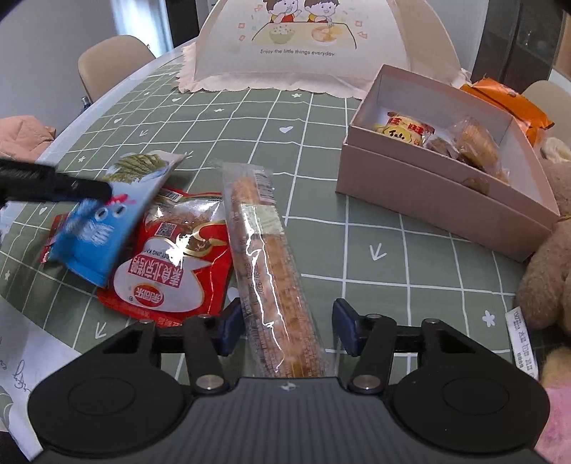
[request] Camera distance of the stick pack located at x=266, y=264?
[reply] Approx. 136 millimeters
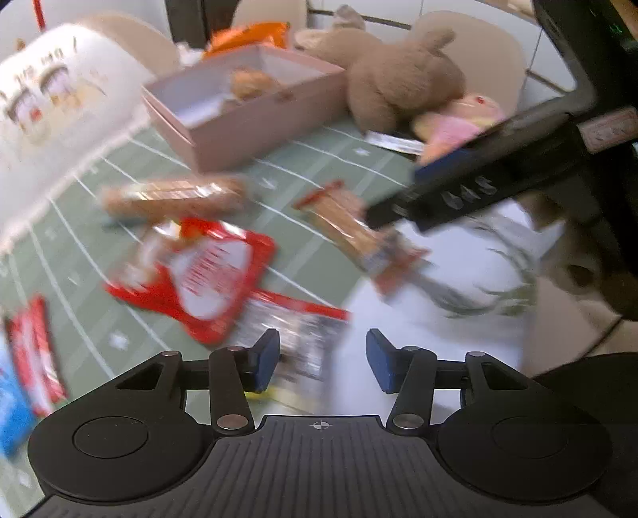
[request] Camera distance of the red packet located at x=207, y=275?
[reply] Approx. 205 millimeters
